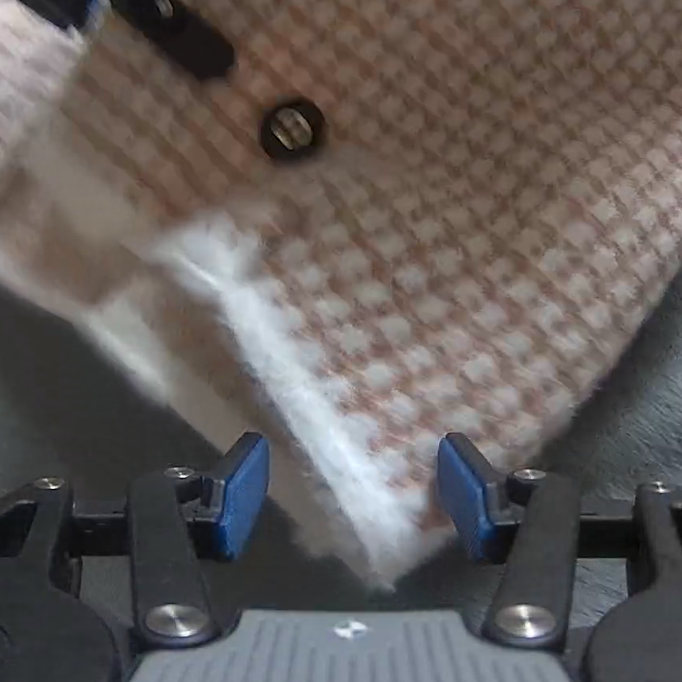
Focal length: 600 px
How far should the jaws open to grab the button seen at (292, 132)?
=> My estimate is 2.4 cm.
